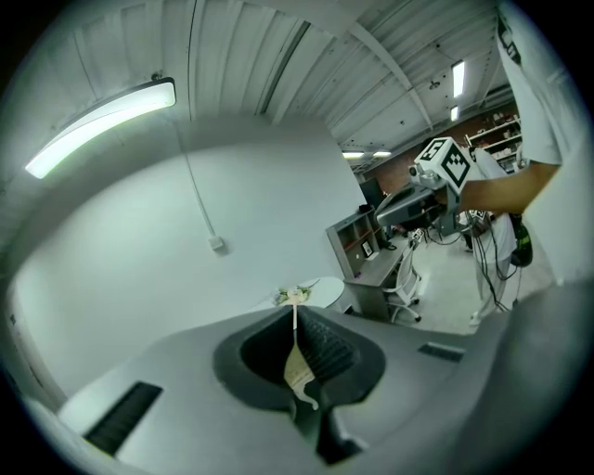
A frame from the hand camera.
1. distance camera the spot at pixel (286, 198)
[feet]
About 4.3 ft.
2. How far back from the lens is the spot at pixel (350, 115), in feet?
About 6.7 ft.
3. what is distance of the spot at pixel (380, 262) to the camera
[feet]
About 4.8 ft.
